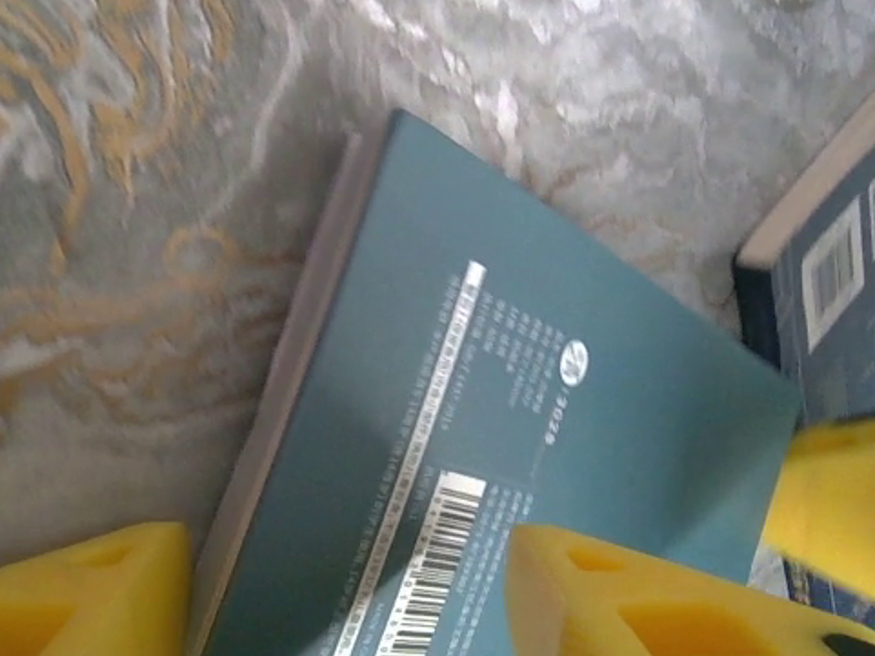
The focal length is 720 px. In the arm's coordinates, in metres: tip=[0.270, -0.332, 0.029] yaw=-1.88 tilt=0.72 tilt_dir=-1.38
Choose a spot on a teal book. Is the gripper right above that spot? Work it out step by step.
Teal book: pixel (481, 377)
Going straight down, the gripper lands at: (348, 565)
Error right in the image ≈ 0.022 m
Error up in the image ≈ 0.023 m
Image right, in the arm's axes = (cos(yaw), sin(yaw)) = (cos(-1.88), sin(-1.88)) = (-0.304, -0.953)
Image up, in the arm's axes = (-sin(yaw), cos(yaw)) = (0.953, -0.304)
Move = error right × image right + error up × image up = 0.022 × (-0.304, -0.953) + 0.023 × (0.953, -0.304) = (0.015, -0.028) m
Target = tip + move = (0.270, -0.332) + (0.015, -0.028) = (0.285, -0.360) m
Length of the move = √(0.015² + (-0.028)²) = 0.032 m
Lined up (within 0.02 m)? 0.032 ≥ 0.02, so no
